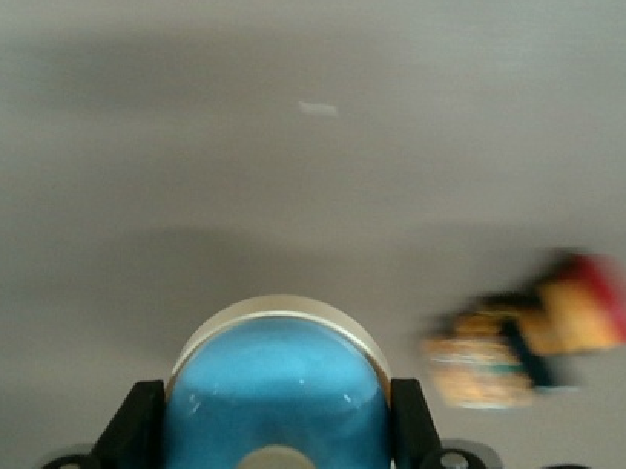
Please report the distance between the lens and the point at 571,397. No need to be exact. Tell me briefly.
The point at 571,397 sits 27 cm from the camera.

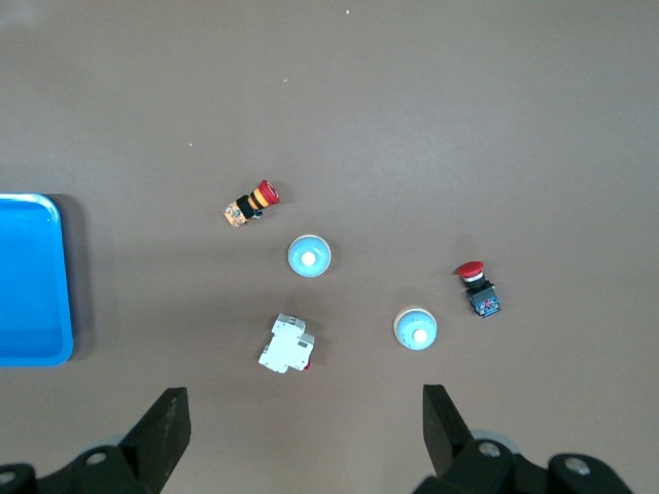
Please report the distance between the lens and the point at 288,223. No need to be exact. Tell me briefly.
The point at 288,223 sits 60 cm from the camera.

